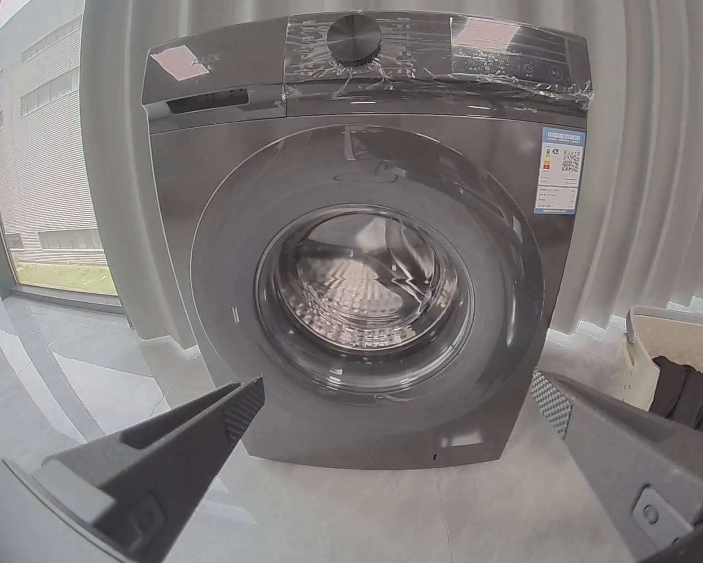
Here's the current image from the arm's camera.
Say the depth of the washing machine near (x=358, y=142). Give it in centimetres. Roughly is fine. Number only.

27

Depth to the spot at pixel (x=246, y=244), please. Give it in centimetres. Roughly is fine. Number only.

35

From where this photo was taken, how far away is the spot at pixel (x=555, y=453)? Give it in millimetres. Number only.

562

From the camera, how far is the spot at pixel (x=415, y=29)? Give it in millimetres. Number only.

231

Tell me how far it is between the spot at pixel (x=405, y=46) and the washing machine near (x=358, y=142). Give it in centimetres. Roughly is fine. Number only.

12

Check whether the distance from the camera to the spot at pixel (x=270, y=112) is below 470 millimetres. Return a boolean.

True

